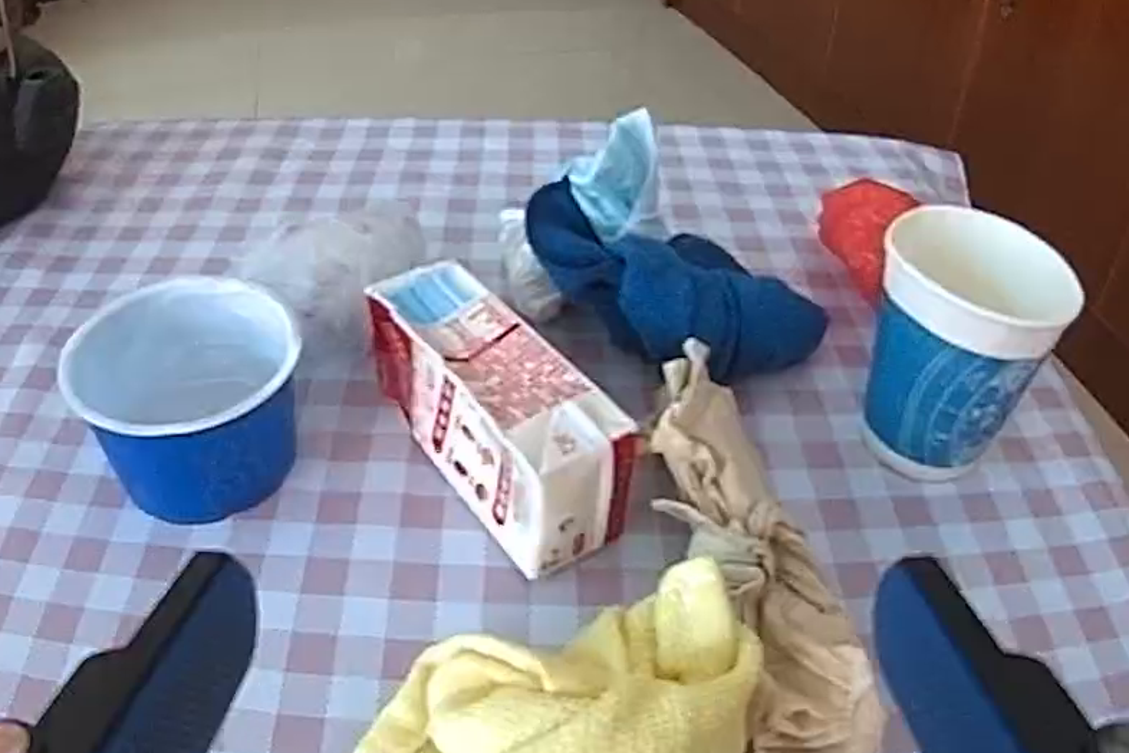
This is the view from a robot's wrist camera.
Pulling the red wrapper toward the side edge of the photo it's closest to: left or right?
right
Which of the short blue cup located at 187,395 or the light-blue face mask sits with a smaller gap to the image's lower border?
the short blue cup
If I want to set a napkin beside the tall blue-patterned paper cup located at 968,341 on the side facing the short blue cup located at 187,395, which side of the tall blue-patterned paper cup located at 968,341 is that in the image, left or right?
left
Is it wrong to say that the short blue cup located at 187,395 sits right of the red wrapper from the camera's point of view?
yes
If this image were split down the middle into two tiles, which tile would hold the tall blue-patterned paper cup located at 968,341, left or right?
right
